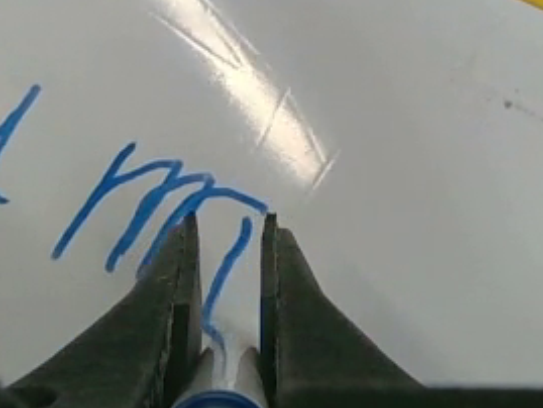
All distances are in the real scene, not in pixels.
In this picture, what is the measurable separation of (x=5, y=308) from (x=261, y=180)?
0.244ft

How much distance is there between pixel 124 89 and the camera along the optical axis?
0.210 m

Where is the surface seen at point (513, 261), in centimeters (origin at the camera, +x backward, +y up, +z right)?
(-19.8, -1.4, 6.0)

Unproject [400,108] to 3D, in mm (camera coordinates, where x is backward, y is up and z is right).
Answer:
(-204, 25, 33)

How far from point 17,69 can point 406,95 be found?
0.105 m

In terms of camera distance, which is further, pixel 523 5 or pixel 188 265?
pixel 523 5

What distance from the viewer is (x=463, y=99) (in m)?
0.201

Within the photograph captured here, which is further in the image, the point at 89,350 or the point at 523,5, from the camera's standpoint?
the point at 523,5

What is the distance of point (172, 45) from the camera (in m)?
0.210

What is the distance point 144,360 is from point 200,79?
12.9 cm

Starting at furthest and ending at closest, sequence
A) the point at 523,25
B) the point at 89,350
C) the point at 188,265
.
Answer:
the point at 523,25
the point at 188,265
the point at 89,350

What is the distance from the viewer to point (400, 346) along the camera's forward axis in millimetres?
199

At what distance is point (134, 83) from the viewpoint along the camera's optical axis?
8.26 inches

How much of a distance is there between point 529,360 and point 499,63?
0.242 ft

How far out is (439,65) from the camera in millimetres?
202

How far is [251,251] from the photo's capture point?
20.4 centimetres

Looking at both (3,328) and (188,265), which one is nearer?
(188,265)

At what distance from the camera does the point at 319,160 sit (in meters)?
0.206

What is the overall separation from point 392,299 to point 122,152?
7.9 centimetres

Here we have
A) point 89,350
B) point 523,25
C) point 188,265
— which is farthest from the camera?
point 523,25

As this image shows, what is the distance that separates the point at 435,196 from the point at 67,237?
0.313ft

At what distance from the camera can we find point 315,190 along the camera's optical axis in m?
0.206

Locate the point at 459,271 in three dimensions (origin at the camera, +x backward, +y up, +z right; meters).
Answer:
(-0.199, -0.016, 0.047)
